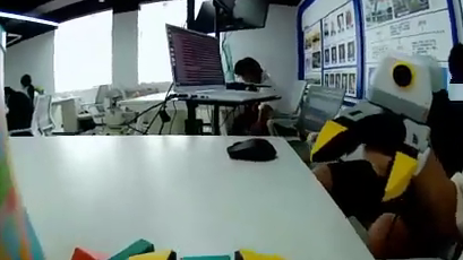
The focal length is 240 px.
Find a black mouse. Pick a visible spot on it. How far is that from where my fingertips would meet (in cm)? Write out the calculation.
Where the fingertips would meet: at (195, 238), depth ≈ 12.4 cm
Black mouse: at (257, 149), depth ≈ 45.7 cm
Forward = object depth - fingertip depth = 45.7 - 12.4 = 33.3 cm
Right of the fingertips ≈ 11.6 cm
Down from the fingertips ≈ -4.6 cm
Straight-line distance = √(forward² + right² + down²) = √(33.3² + 11.6² + (-4.6)²) = 35.6 cm
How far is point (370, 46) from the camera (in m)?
1.601
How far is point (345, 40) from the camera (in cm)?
206.9
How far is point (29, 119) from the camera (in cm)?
204.3
